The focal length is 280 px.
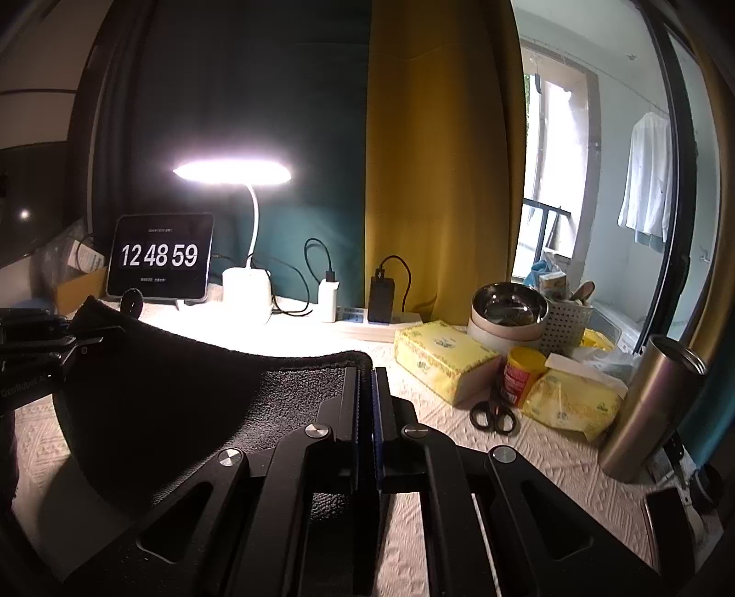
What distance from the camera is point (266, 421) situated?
0.441ft

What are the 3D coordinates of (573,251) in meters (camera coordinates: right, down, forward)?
(1.595, -0.371, 1.689)

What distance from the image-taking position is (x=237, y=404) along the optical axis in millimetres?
143

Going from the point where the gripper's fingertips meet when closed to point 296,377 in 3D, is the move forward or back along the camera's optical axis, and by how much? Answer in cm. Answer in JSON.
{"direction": "forward", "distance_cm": 2.3}

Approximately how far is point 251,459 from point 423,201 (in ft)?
1.44

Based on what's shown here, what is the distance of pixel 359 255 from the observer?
50.2cm

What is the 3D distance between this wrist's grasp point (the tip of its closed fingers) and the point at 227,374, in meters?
0.09

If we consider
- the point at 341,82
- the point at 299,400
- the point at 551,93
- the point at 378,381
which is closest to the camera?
the point at 378,381

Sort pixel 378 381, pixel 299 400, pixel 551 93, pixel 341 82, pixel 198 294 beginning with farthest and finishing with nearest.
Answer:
pixel 551 93 > pixel 198 294 > pixel 341 82 > pixel 299 400 > pixel 378 381

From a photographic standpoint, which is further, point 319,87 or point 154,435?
point 319,87

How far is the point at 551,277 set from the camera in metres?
0.38

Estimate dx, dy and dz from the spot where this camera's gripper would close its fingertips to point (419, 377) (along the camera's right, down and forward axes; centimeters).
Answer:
(7.2, 6.3, 22.5)

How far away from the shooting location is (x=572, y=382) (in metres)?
0.25

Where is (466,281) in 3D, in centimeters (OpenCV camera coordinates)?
(17.1, -3.3, 45.0)

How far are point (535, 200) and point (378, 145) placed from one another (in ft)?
7.66

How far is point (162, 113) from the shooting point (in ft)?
1.33

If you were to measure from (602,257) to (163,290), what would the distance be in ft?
8.49

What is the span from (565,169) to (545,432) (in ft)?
7.89

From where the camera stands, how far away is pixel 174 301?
1.552 ft

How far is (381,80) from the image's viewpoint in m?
0.37

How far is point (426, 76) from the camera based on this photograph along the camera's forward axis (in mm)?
343

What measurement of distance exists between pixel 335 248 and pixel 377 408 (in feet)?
1.37

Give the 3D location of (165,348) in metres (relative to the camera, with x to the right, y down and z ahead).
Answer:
(-0.131, 0.032, 0.152)

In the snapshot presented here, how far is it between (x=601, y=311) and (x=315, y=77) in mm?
2390

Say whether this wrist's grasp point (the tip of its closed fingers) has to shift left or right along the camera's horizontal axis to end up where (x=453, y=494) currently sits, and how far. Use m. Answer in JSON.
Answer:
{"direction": "right", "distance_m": 0.019}

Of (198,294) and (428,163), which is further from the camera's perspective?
(198,294)

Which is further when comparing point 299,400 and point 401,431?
point 299,400
